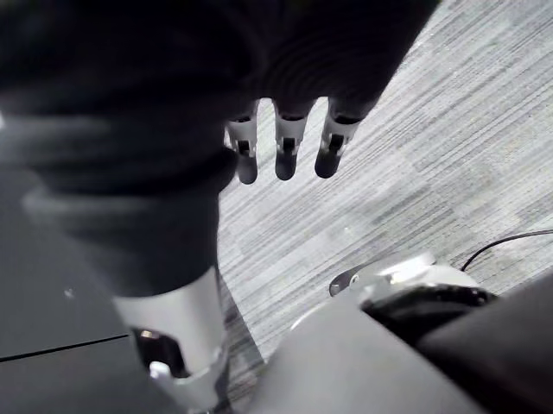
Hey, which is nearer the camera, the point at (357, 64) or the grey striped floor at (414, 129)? The point at (357, 64)
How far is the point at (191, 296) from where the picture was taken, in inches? 2.5 inches
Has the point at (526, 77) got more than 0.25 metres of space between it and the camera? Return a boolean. True
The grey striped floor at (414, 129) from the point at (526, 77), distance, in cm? 22.6 centimetres
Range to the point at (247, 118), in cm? 11.1 centimetres
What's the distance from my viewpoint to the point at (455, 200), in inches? 21.0 inches
